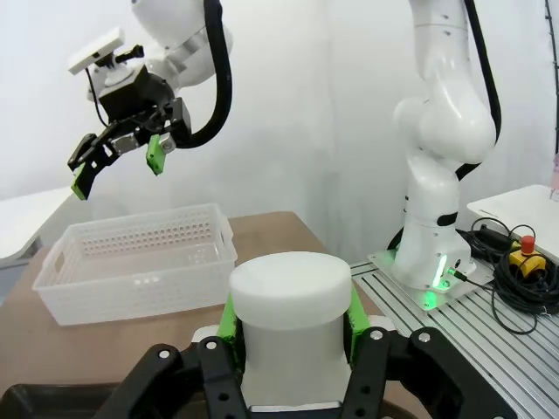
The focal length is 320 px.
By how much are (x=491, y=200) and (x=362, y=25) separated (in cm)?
93.0

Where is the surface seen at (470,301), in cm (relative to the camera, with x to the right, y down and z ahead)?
(41.9, 19.4, 59.0)

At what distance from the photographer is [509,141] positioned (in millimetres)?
1662

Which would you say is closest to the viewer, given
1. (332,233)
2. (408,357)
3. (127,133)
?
(408,357)

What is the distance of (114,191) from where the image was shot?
1.20 metres

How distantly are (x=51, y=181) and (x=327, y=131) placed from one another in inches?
47.90

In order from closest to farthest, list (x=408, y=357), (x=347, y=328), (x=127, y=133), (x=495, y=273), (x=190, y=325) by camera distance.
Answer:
(x=408, y=357)
(x=347, y=328)
(x=127, y=133)
(x=190, y=325)
(x=495, y=273)

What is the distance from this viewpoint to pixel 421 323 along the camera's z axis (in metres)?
0.55

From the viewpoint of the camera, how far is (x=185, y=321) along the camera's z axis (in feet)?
1.26

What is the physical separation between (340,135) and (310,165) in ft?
0.64

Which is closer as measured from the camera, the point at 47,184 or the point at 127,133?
the point at 127,133

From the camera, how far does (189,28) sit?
376mm

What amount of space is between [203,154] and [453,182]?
98.3 centimetres

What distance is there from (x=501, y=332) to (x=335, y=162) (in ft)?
3.58

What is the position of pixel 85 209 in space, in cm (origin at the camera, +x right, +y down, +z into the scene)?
(-82.8, -1.4, 117.6)

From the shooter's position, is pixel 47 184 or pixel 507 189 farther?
pixel 507 189

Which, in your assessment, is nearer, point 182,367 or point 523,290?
point 182,367

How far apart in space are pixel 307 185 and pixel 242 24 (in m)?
0.78

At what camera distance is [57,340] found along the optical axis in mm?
327

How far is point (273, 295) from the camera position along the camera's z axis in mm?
108

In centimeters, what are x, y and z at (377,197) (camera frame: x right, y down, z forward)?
(50.2, -7.9, 156.6)

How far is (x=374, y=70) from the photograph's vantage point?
1.32 metres

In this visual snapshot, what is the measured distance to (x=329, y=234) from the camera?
1.58 metres
